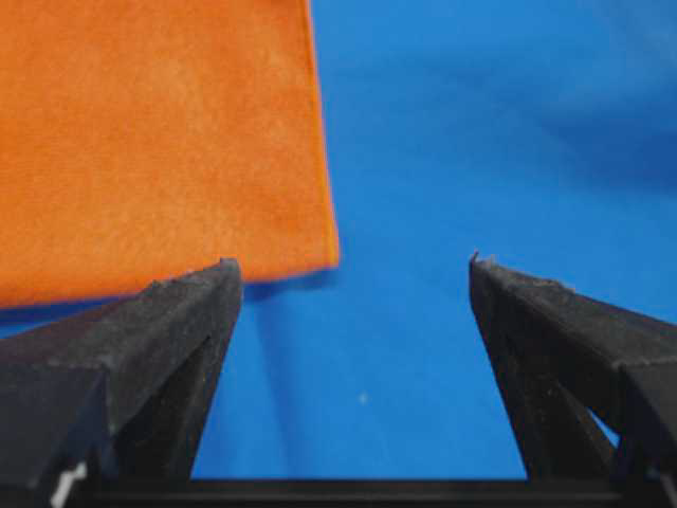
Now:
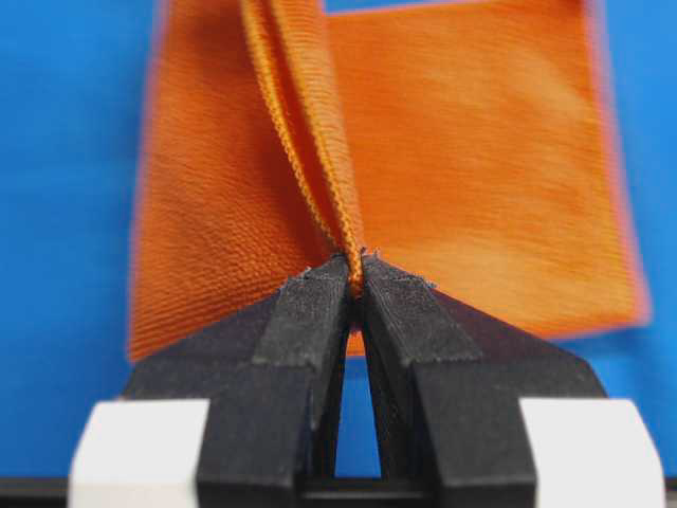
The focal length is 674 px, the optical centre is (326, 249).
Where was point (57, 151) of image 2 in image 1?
out of view
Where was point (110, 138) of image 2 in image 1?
out of view
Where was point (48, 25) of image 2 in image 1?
out of view
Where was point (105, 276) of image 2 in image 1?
out of view
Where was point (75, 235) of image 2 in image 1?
out of view
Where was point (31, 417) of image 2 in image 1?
out of view
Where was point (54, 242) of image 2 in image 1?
out of view
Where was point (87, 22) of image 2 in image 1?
out of view
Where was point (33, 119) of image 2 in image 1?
out of view
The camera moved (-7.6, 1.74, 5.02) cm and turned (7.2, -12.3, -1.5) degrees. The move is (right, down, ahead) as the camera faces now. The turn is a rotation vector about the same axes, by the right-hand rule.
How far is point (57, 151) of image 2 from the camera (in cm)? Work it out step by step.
In image 1: out of view, so can't triangulate
Depth by eye ≈ 27.6 cm
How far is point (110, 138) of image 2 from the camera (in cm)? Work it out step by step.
In image 1: out of view, so can't triangulate
Depth by eye ≈ 27.6 cm
